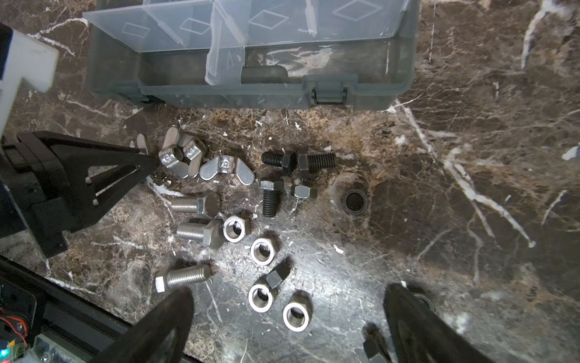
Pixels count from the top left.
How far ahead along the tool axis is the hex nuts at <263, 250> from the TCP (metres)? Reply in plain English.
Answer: Along the tool axis, the hex nuts at <263, 250> sits beyond the tool tip by 0.089 m.
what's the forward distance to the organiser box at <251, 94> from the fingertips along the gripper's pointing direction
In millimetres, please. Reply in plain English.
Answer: In the pointing direction, the distance still to close between the jaws and the organiser box at <251, 94> is 112 mm.
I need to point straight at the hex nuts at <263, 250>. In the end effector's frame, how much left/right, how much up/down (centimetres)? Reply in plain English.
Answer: The alignment correction needed for the hex nuts at <263, 250> in gripper coordinates is 2.7 cm left and 6.0 cm down.
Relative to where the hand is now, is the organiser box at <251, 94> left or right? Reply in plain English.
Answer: In this image, the organiser box at <251, 94> sits on the gripper's left.
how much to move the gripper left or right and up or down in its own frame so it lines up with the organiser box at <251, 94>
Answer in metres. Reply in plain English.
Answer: The alignment correction needed for the organiser box at <251, 94> in gripper coordinates is 0.031 m left and 0.072 m up.
